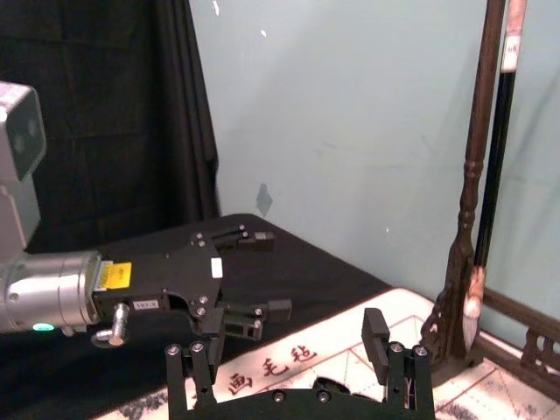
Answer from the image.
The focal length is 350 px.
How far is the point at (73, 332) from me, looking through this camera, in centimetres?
28.6 centimetres.

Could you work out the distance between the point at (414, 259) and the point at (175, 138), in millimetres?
625 millimetres.

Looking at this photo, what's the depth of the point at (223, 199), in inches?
35.2 inches.

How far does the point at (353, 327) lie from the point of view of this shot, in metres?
0.392 metres.

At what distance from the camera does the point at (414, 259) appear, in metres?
0.440 metres.

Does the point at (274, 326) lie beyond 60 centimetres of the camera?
No.

